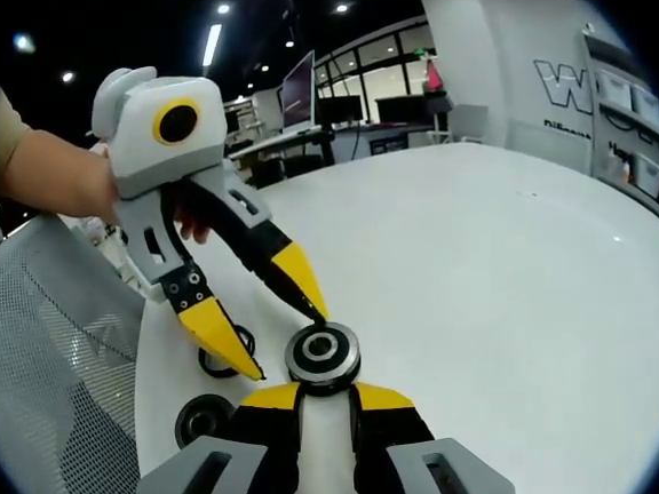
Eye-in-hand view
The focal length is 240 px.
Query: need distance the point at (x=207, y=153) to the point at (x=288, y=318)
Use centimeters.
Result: 13 cm
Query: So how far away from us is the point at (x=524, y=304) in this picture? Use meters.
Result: 0.14 m
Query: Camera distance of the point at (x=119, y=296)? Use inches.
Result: 8 in
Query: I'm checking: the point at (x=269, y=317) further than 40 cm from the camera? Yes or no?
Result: no
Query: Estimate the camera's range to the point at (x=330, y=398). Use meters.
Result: 0.11 m
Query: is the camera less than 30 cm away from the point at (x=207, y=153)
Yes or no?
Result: yes
